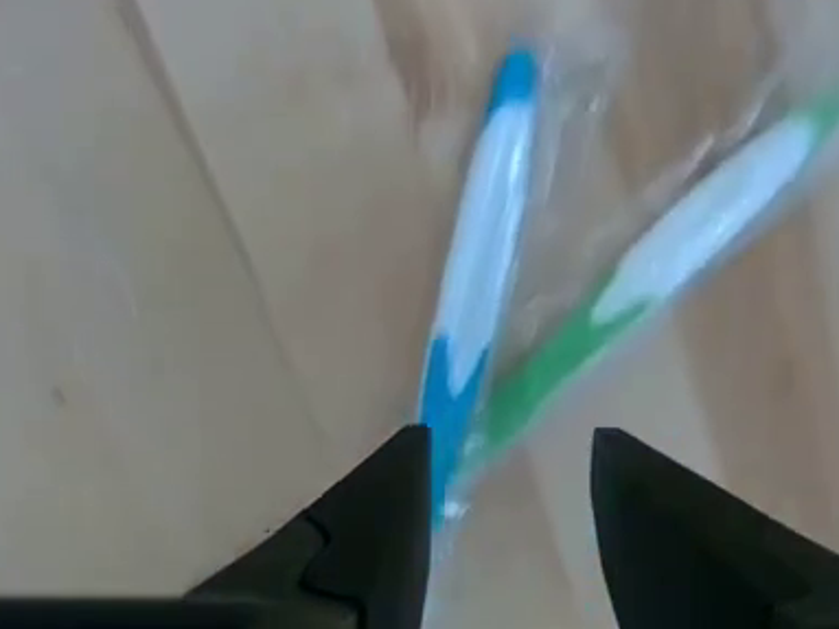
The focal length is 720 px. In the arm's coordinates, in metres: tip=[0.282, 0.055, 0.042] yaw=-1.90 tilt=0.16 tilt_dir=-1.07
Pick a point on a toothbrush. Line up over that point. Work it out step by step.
Toothbrush: at (476, 279)
Going straight down, the gripper lands at: (467, 359)
Gap right in the picture ≈ 0.001 m
Gap up in the picture ≈ 0.017 m
Picture right, in the arm's axes = (cos(yaw), sin(yaw)) = (cos(-1.90), sin(-1.90)) = (-0.323, -0.946)
Picture up, in the arm's axes = (-sin(yaw), cos(yaw)) = (0.946, -0.323)
Move = gap right × picture right + gap up × picture up = 0.001 × (-0.323, -0.946) + 0.017 × (0.946, -0.323) = (0.016, -0.006) m
Target = tip + move = (0.282, 0.055) + (0.016, -0.006) = (0.298, 0.049) m
Length of the move = √(0.016² + (-0.006)²) = 0.017 m
Lined up already (within 0.02 m)? 0.017 < 0.02, so yes
